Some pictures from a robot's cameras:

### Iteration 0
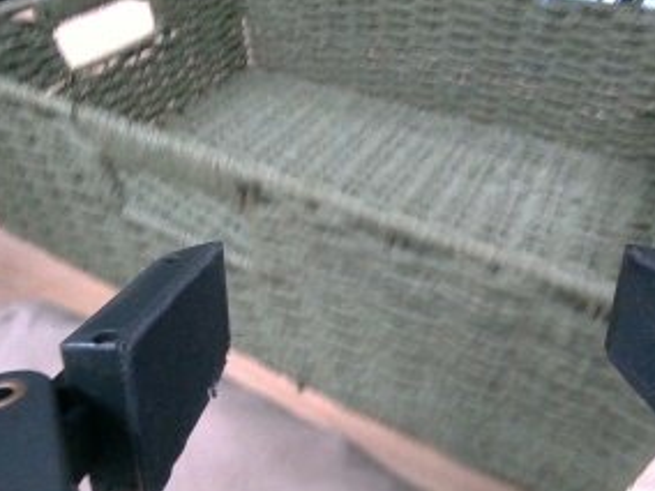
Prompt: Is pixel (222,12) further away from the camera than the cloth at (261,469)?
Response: yep


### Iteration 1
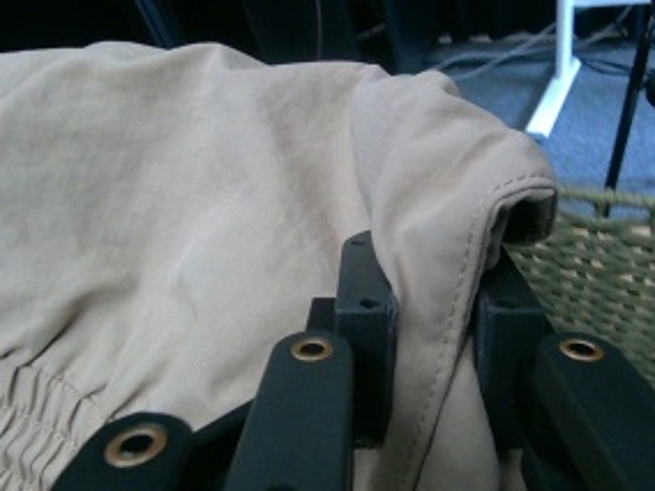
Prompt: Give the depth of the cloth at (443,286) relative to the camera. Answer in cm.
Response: 8.1 cm

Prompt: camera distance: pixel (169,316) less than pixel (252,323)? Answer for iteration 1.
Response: nope

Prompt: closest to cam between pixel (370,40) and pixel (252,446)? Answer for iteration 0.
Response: pixel (252,446)

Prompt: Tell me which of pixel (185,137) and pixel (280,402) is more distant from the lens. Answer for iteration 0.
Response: pixel (185,137)

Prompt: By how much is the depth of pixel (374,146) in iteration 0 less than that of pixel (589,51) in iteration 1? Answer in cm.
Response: 135.4 cm

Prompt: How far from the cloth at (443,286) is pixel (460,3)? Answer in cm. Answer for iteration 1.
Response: 213.9 cm

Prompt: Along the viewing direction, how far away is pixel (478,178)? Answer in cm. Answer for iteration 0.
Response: 34.3 cm

